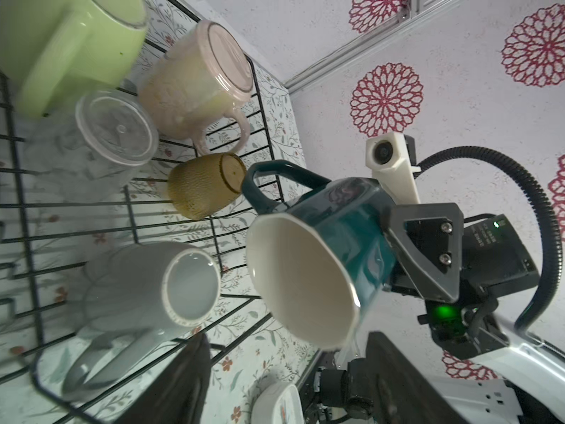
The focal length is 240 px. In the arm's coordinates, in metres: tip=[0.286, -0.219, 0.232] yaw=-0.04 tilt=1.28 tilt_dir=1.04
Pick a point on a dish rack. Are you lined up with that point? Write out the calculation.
Dish rack: pixel (23, 206)
Spot straight below the gripper: (127, 350)
Offset right in the picture ≈ -0.072 m
Offset up in the picture ≈ 0.095 m
Picture right, in the arm's axes = (cos(yaw), sin(yaw)) = (cos(-0.04), sin(-0.04)) = (0.999, -0.040)
Picture up, in the arm's axes = (-sin(yaw), cos(yaw)) = (0.040, 0.999)
Move = offset right × picture right + offset up × picture up = -0.072 × (0.999, -0.040) + 0.095 × (0.040, 0.999) = (-0.068, 0.098) m
New position = tip + move = (0.286, -0.219) + (-0.068, 0.098) = (0.218, -0.121) m
Length of the move = √((-0.068)² + 0.098²) = 0.119 m
Lined up (within 0.02 m)? 0.119 ≥ 0.02, so no
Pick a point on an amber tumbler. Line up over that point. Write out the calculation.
Amber tumbler: pixel (204, 181)
Spot straight below the gripper: (127, 350)
Offset right in the picture ≈ 0.042 m
Offset up in the picture ≈ 0.167 m
Picture right, in the arm's axes = (cos(yaw), sin(yaw)) = (cos(-0.04), sin(-0.04)) = (0.999, -0.040)
Picture up, in the arm's axes = (-sin(yaw), cos(yaw)) = (0.040, 0.999)
Move = offset right × picture right + offset up × picture up = 0.042 × (0.999, -0.040) + 0.167 × (0.040, 0.999) = (0.049, 0.165) m
New position = tip + move = (0.286, -0.219) + (0.049, 0.165) = (0.335, -0.054) m
Length of the move = √(0.049² + 0.165²) = 0.172 m
Lined up before the move (within 0.02 m)? 0.172 ≥ 0.02, so no
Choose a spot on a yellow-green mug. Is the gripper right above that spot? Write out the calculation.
Yellow-green mug: pixel (65, 47)
Spot straight below the gripper: (127, 350)
Offset right in the picture ≈ -0.103 m
Offset up in the picture ≈ 0.167 m
Picture right, in the arm's axes = (cos(yaw), sin(yaw)) = (cos(-0.04), sin(-0.04)) = (0.999, -0.040)
Picture up, in the arm's axes = (-sin(yaw), cos(yaw)) = (0.040, 0.999)
Move = offset right × picture right + offset up × picture up = -0.103 × (0.999, -0.040) + 0.167 × (0.040, 0.999) = (-0.096, 0.171) m
New position = tip + move = (0.286, -0.219) + (-0.096, 0.171) = (0.190, -0.048) m
Length of the move = √((-0.096)² + 0.171²) = 0.196 m
Lined up (within 0.02 m)? 0.196 ≥ 0.02, so no
